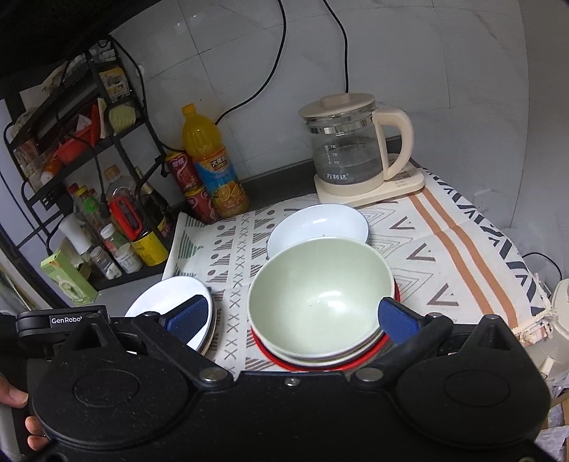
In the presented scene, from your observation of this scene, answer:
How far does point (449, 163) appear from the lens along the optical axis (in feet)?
2.28

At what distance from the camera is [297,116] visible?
591mm

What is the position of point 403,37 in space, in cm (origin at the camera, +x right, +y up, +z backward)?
(26.9, 47.6, -46.8)

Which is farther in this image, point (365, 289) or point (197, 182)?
point (197, 182)

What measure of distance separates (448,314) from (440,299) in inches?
1.04

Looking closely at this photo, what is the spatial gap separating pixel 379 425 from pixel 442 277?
14.26 inches

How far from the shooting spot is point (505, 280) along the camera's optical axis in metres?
0.29

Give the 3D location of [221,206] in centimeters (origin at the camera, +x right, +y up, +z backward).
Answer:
(-16.7, 6.6, -61.2)

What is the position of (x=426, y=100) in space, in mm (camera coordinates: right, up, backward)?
(356, 355, -574)

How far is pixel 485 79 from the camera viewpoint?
520 mm

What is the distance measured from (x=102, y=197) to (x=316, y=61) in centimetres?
54.3

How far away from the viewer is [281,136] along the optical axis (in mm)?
618

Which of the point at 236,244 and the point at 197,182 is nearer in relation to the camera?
the point at 236,244

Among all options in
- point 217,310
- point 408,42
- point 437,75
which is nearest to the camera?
point 217,310

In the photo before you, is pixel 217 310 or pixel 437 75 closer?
pixel 217 310

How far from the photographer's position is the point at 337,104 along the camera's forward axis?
1.457 feet

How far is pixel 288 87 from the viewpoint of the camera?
542 mm

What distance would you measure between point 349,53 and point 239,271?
0.54m

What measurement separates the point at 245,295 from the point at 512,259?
440 millimetres

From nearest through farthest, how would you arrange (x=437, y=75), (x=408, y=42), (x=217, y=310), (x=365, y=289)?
(x=365, y=289) → (x=217, y=310) → (x=408, y=42) → (x=437, y=75)

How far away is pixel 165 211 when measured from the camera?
1.921ft

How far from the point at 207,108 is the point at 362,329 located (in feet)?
1.84

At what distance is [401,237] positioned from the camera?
0.42 meters
